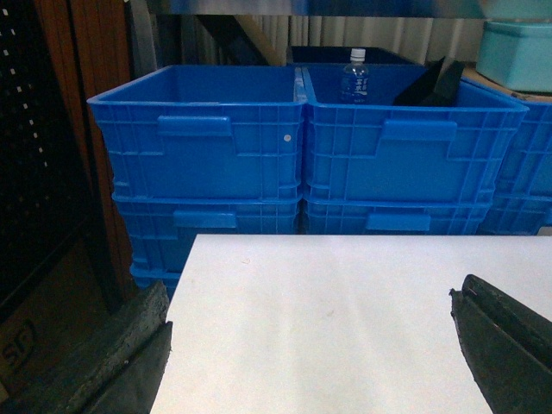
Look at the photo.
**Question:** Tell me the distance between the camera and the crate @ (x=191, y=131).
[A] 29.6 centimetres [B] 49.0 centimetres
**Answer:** [B] 49.0 centimetres

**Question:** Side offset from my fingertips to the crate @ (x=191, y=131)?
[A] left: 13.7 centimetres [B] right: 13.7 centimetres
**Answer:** [A] left: 13.7 centimetres

